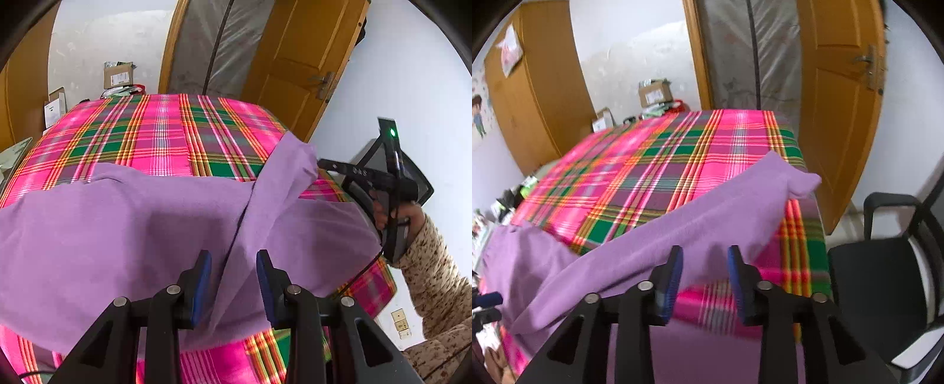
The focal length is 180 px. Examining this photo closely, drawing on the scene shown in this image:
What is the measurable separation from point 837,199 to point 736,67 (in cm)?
124.9

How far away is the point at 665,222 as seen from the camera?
0.196 meters

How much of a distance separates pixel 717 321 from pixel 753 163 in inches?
9.22

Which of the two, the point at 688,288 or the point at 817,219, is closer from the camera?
the point at 688,288

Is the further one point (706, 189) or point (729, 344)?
point (706, 189)

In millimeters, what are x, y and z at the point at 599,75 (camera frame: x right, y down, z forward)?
(-890, -985, 1083)

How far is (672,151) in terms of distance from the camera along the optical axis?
14.10 inches

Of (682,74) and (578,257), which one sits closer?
(578,257)

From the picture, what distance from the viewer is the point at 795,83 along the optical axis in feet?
4.134

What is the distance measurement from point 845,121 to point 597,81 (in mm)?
1750

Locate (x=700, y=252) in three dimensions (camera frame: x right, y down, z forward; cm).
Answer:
(-0.8, 5.9, 17.2)

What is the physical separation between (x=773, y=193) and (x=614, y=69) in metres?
1.533

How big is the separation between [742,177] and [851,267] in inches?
18.30

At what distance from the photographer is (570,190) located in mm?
334

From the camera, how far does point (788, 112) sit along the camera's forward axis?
1.464 m

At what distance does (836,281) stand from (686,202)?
0.472 meters

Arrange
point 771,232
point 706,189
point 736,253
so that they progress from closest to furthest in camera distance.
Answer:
point 736,253, point 771,232, point 706,189

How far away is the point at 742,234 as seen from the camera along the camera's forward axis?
0.182 m

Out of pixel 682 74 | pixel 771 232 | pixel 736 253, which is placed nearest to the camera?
pixel 736 253

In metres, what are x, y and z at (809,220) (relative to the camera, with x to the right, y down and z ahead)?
(0.122, 0.032, 0.192)

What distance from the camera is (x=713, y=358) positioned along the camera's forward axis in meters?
0.102

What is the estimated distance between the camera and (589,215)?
258 mm

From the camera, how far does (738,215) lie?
0.644 feet
